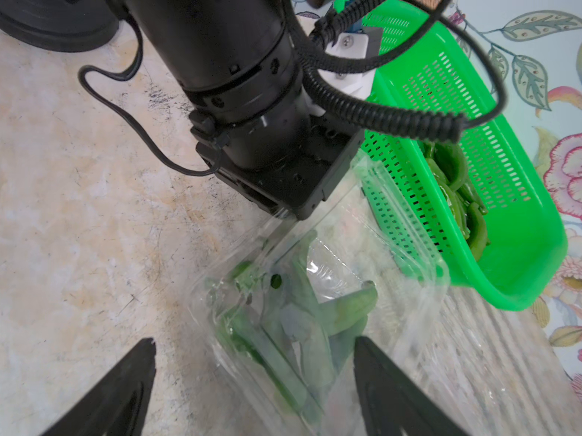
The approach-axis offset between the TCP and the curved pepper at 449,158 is 0.268 m.
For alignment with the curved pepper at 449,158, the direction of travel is right.
